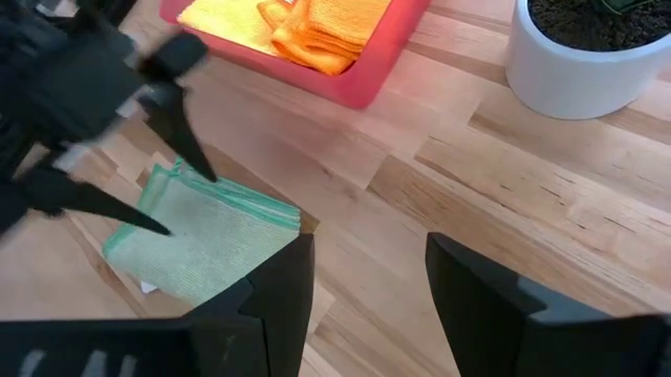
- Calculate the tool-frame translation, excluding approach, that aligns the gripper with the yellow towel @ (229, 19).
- left: 5.3 in; up: 4.0 in
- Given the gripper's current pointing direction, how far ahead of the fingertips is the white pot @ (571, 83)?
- 5.2 in
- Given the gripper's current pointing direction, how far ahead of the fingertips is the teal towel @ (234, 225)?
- 7.8 in
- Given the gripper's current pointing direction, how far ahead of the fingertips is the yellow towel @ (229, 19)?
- 12.4 in
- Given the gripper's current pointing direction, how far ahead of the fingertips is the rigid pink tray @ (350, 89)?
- 7.8 in
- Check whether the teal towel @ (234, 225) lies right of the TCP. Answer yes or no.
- no
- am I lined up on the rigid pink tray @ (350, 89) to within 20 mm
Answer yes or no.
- no
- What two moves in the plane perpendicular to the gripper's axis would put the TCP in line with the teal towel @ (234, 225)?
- left: 4.5 in; down: 3.6 in
